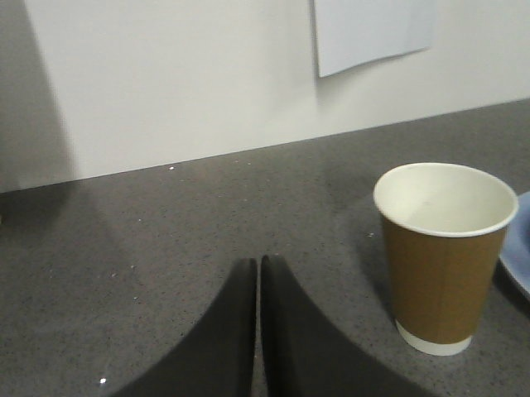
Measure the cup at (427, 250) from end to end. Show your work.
True size ≈ 14.2 cm
Edge pixels: (399, 333), (457, 165)
Size in pixels = √((457 − 399)² + (333 − 165)²) = 178 px
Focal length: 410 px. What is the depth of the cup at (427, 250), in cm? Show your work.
Distance from the camera = focal length × true size / size in pixels = 410 × 14.2 / 178 = 32.7 cm
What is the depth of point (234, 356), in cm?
7.0
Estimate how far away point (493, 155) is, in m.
0.55
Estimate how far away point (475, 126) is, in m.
0.63
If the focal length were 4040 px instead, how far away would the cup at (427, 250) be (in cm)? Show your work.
Distance from the camera = focal length × true size / size in pixels = 4040 × 14.2 / 178 = 322.3 cm
